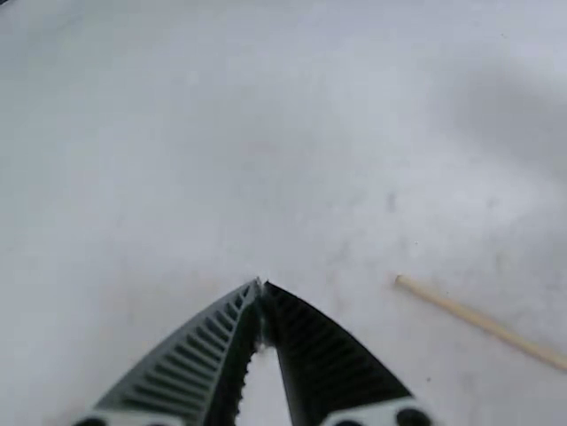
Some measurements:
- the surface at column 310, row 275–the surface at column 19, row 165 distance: 24.1 cm.
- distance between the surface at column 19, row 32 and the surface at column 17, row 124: 16.3 cm.
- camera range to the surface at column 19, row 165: 30.3 cm.
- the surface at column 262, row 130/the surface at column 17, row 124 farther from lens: The surface at column 17, row 124.
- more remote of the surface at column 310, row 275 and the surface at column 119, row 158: The surface at column 119, row 158.
